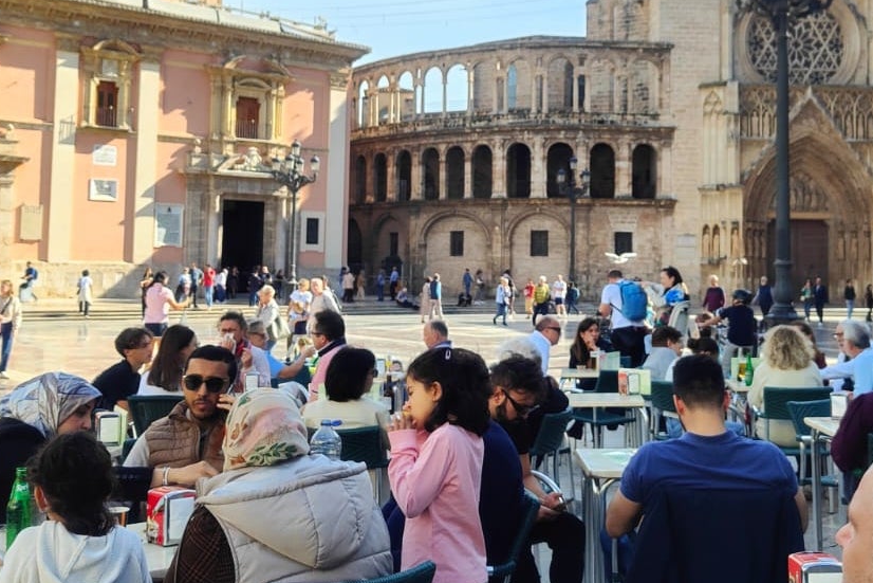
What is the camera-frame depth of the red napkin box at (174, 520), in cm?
362.1
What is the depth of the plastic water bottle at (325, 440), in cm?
406.6
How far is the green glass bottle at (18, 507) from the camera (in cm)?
337.5
